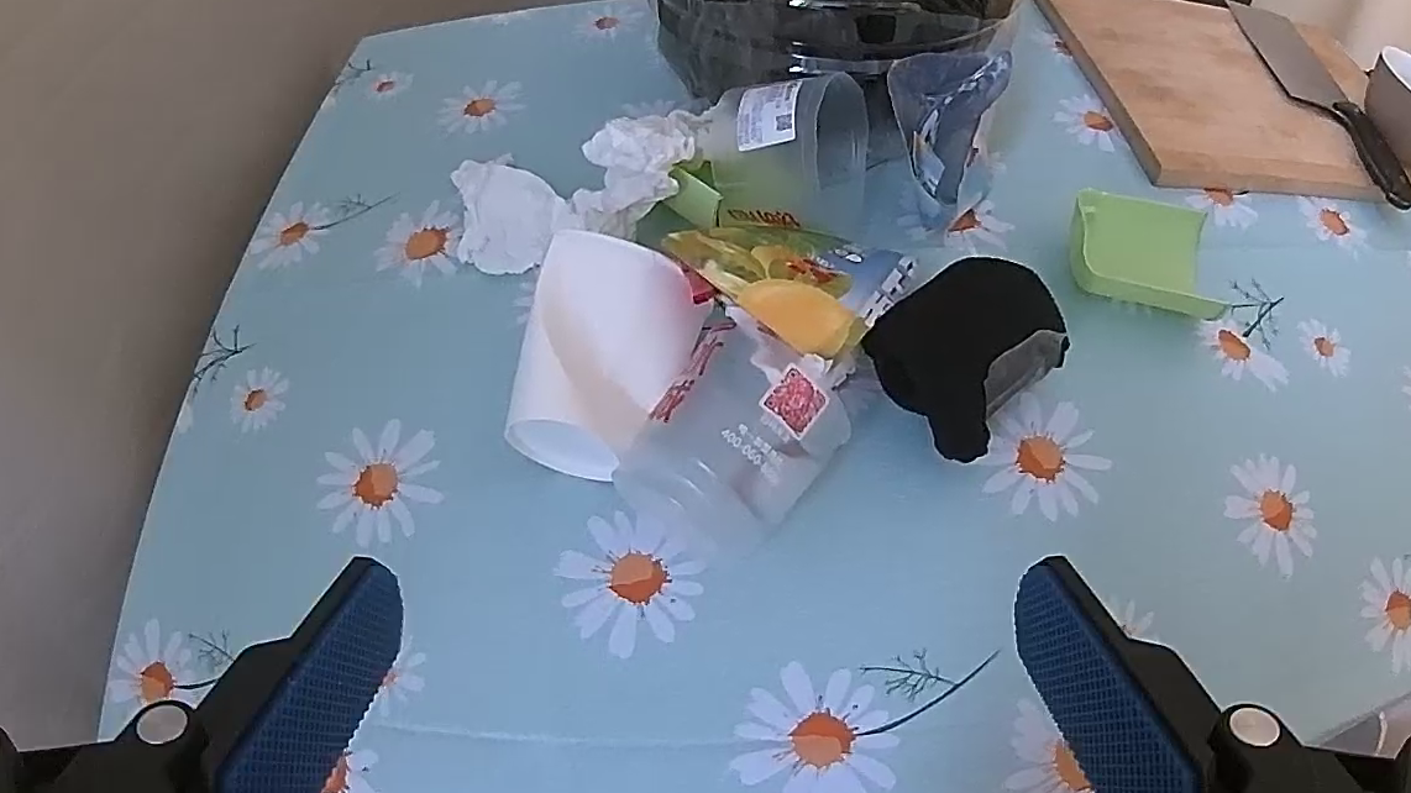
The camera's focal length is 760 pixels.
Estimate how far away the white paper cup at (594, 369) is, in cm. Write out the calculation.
Physical size ≈ 10.1 cm
Edges: (558, 471), (639, 246)
Size in pixels = sqrt((639 - 558)^2 + (471 - 246)^2) = 239 px
Distance = focal length * physical size / size in pixels = 760 * 10.1 / 239 = 32.1 cm
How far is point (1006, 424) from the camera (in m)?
0.331
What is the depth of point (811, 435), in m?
0.279
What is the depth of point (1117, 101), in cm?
45.5
